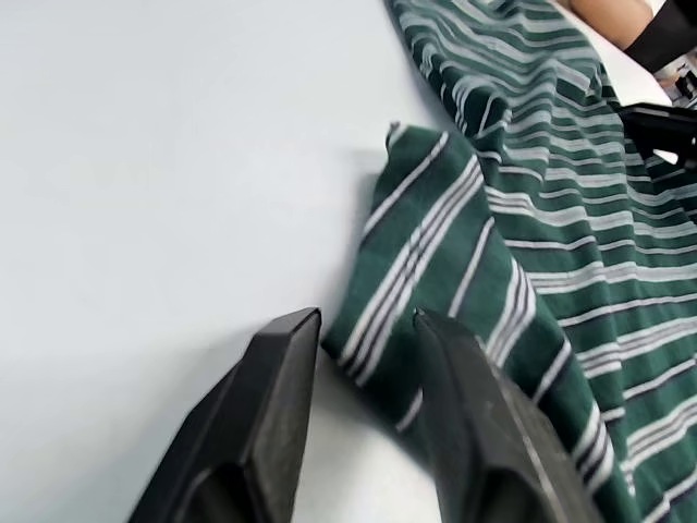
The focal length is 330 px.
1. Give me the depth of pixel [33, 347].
About 7.6 cm
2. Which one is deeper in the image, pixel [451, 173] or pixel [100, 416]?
Pixel [451, 173]
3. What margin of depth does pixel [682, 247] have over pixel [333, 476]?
About 13.3 cm
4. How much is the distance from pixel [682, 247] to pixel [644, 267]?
About 6.1 cm
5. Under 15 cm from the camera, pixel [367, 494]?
Yes
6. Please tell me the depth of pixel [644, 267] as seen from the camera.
About 19.4 cm
